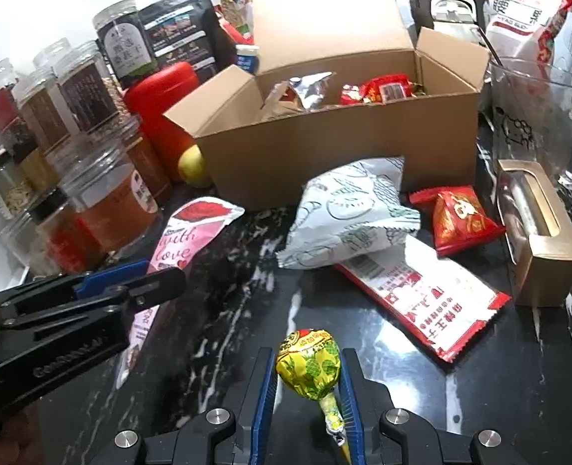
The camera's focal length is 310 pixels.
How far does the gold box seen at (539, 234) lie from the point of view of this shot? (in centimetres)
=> around 13.2 centimetres
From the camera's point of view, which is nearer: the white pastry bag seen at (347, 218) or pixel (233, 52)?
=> the white pastry bag seen at (347, 218)
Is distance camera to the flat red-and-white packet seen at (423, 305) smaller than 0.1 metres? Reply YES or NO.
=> NO
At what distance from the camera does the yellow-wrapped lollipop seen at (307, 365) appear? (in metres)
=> around 0.103 metres
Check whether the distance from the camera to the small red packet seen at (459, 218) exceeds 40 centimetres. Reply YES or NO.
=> NO
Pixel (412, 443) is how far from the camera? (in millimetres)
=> around 58 millimetres
